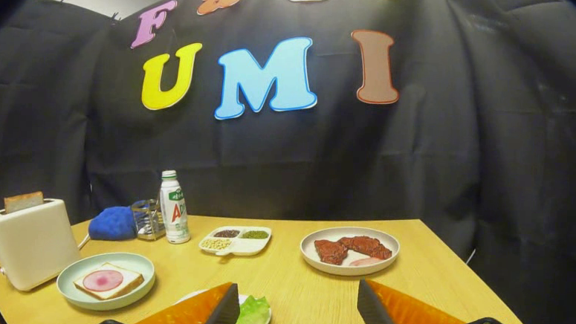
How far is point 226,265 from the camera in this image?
400 mm

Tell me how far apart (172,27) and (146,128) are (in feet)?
1.780

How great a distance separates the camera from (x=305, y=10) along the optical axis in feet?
2.288

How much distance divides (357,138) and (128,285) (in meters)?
0.644

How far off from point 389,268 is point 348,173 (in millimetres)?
355

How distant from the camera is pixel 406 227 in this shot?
0.549m

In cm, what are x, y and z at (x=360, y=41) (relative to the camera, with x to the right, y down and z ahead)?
(21.3, -43.0, 63.8)

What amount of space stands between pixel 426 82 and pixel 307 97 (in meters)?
0.359

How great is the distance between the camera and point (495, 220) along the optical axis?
19.22 inches

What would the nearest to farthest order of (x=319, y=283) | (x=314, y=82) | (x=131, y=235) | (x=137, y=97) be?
(x=319, y=283) < (x=131, y=235) < (x=314, y=82) < (x=137, y=97)

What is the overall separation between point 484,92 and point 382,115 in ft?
1.157

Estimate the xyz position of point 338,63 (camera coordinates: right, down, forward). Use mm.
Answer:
(144, -341, 661)

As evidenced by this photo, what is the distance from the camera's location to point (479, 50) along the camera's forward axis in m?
0.513

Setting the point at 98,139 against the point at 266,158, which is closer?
the point at 266,158

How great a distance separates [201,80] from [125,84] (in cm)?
45.4

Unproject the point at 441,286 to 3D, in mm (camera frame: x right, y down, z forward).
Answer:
(229, 204, 261)

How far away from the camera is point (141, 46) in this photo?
0.877 meters

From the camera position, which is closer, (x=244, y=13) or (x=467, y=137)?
(x=467, y=137)

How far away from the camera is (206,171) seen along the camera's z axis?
30.38 inches

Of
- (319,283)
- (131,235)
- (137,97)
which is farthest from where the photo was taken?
(137,97)

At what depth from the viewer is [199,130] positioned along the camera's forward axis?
0.781m

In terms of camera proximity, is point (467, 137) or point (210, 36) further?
point (210, 36)

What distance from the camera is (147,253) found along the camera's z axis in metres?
0.448
